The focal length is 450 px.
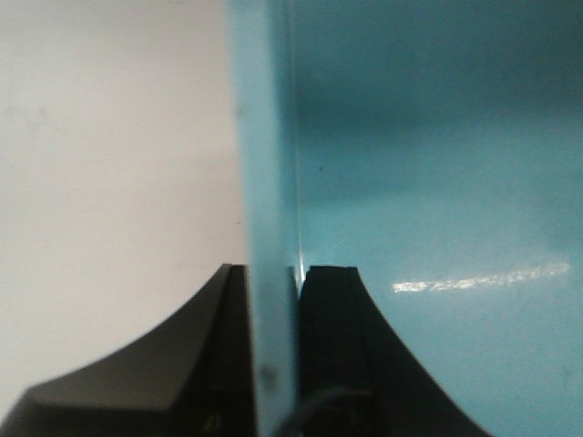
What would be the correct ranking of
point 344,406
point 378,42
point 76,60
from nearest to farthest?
point 344,406 → point 378,42 → point 76,60

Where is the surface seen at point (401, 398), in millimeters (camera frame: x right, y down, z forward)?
(17, 29, 65)

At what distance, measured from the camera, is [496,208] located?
7.35 inches

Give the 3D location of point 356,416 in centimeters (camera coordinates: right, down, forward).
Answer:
(1.1, 3.2, 6.7)

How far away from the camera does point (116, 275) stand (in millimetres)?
244

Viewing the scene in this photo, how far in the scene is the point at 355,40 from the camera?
18.1cm

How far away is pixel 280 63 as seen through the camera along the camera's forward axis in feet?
0.589

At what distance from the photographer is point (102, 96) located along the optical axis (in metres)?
0.236

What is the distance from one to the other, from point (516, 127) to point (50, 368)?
10.31 inches

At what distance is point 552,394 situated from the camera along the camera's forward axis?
19.3 centimetres

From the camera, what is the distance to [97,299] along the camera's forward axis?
24.5 centimetres

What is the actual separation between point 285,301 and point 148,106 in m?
0.178

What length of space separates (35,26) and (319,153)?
0.164 metres

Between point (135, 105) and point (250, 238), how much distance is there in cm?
9.9

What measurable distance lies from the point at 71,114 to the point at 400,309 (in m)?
0.190

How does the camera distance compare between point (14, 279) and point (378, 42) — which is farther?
point (14, 279)

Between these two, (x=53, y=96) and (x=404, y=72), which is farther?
(x=53, y=96)

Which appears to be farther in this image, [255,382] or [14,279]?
[14,279]

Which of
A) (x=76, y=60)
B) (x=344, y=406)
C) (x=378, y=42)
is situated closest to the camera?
(x=344, y=406)

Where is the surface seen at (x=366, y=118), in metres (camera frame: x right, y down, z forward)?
(0.036, -0.033, 0.188)

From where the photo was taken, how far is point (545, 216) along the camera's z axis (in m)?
0.184

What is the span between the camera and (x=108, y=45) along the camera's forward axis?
23.2 centimetres

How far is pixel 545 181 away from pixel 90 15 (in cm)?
22.6
